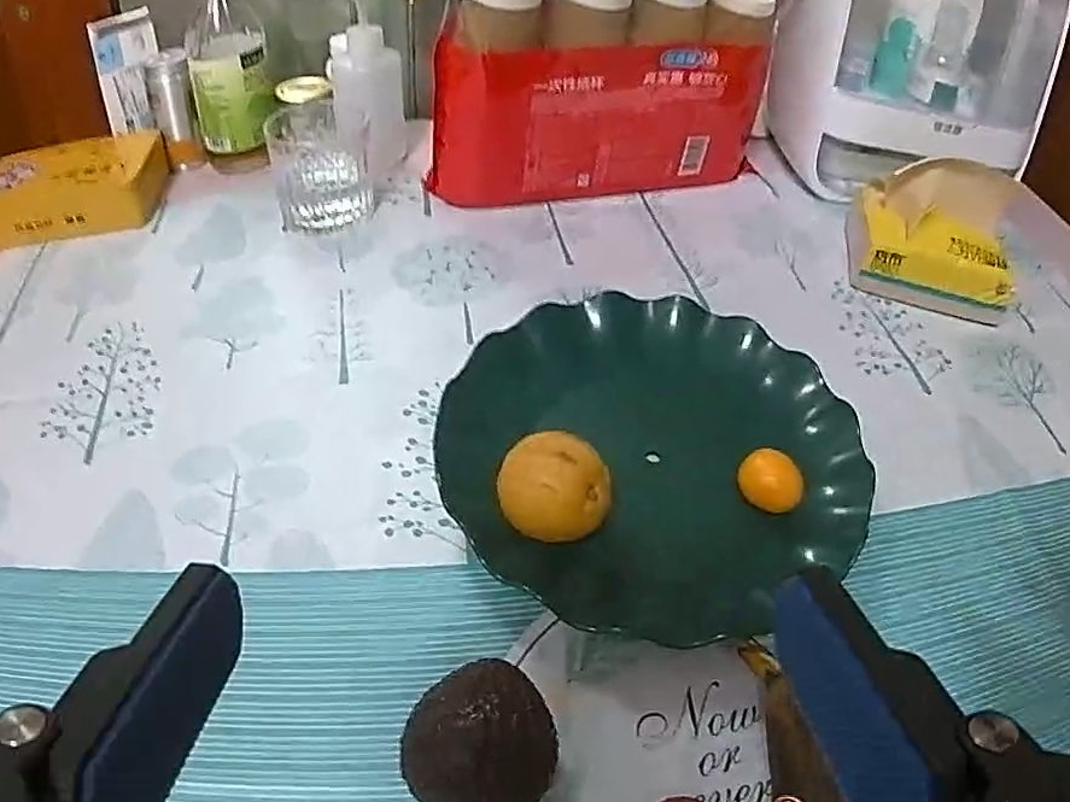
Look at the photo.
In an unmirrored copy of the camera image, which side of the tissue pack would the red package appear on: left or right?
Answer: Left
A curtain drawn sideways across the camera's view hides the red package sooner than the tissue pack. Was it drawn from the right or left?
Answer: Left
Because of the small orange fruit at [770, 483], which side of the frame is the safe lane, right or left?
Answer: Left
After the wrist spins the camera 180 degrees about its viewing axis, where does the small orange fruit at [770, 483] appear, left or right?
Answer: Left
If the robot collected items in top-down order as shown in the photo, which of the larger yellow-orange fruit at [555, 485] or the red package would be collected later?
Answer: The larger yellow-orange fruit
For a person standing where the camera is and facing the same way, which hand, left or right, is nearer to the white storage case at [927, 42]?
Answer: Right
